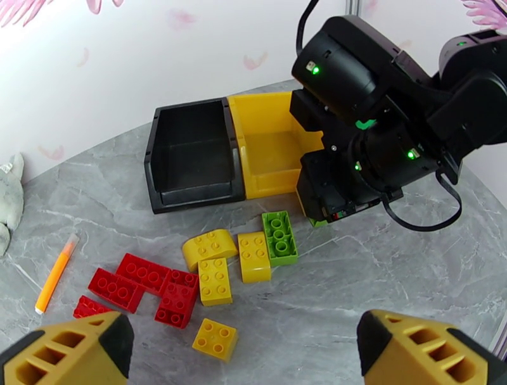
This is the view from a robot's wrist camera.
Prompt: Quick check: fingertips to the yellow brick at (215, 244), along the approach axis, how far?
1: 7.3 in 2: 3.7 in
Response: 1

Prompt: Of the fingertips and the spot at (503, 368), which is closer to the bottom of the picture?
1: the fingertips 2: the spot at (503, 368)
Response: 2

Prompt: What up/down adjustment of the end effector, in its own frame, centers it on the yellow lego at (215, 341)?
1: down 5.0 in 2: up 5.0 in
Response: 1

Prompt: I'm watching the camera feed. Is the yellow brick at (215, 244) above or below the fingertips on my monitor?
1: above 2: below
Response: 1

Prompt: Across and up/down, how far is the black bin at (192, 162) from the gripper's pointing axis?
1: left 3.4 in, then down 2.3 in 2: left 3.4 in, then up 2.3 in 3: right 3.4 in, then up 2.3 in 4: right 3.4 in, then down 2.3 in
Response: 1

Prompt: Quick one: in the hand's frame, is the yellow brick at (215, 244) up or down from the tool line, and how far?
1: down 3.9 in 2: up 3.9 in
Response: 1

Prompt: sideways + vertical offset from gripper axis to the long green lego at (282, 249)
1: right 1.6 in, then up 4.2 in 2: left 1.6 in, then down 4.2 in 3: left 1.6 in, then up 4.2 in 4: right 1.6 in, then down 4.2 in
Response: 4

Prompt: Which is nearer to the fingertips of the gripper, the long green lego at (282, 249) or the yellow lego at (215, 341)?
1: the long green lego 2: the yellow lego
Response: 2

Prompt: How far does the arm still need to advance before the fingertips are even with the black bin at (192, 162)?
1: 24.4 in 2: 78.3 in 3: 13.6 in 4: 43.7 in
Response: 3

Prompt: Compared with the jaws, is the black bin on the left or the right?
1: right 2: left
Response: 2

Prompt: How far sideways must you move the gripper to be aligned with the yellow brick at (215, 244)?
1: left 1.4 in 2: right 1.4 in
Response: 1

